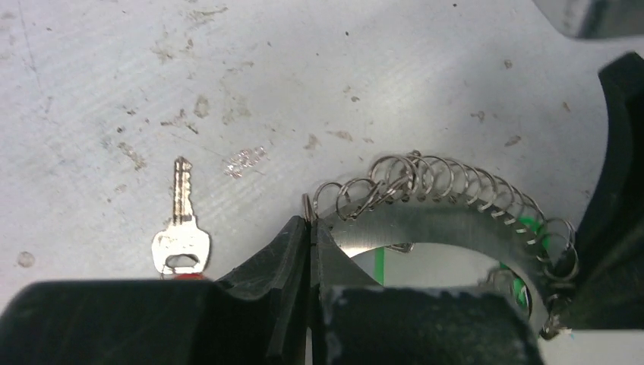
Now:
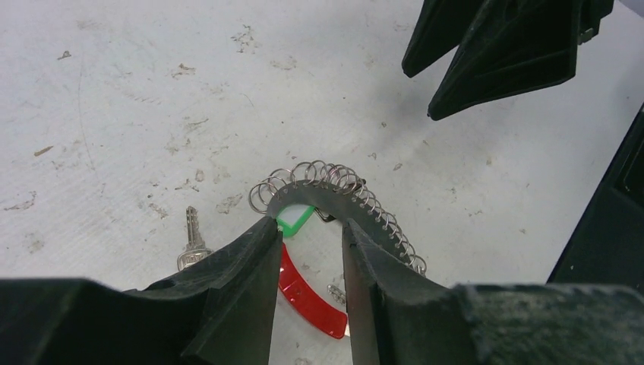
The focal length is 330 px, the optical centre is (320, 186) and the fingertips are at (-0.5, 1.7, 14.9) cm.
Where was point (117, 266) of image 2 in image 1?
[64, 235]
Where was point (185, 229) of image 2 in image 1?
[170, 192]
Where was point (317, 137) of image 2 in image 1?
[398, 69]
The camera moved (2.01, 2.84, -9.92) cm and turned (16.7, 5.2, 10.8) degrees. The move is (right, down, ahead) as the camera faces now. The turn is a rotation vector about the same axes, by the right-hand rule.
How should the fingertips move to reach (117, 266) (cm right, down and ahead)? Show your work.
In image 1: (64, 235)
Lens distortion: small
Without the rotation = (64, 235) rotated by (-16.7, -5.2, -10.8) degrees = (3, 413)
Disparity in y = 413 - 266 = 147 px
Pixels from centre = 413 - 186 = 227 px
Depth = (focal length × move down - pixels from centre × move ahead) / disparity = (330 × 2.84 - 227 × (-9.92)) / 147 = (937.2 - (-2251.84)) / 147 = 3189.04 / 147 = 21.7 cm
Right of the camera ≈ -13.5 cm
Down from the camera ≈ 5.3 cm
Offset = (right, down, depth) - fingertips = (-13.5, 5.3, 21.7) - (-0.5, 1.7, 14.9) = (-13.0, 3.6, 6.8) cm
Between the fingers? no
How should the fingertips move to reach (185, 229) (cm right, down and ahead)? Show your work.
In image 1: (170, 192)
Lens distortion: small
Without the rotation = (170, 192) rotated by (-16.7, -5.2, -10.8) degrees = (135, 329)
Disparity in y = 329 - 229 = 100 px
Pixels from centre = 329 - 186 = 143 px
Depth = (focal length × move down - pixels from centre × move ahead) / disparity = (330 × 2.84 - 143 × (-9.92)) / 100 = (937.2 - (-1418.56)) / 100 = 2355.76 / 100 = 23.6 cm
Right of the camera = (x - centre x) × depth / focal length = (185 - 320) × 23.6 / 330 = -9.7 cm
Down from the camera = (y - centre y) × depth / focal length = (229 - 186) × 23.6 / 330 = 3.1 cm
Offset = (right, down, depth) - fingertips = (-9.7, 3.1, 23.6) - (-0.5, 1.7, 14.9) = (-9.2, 1.4, 8.7) cm
Between the fingers? no
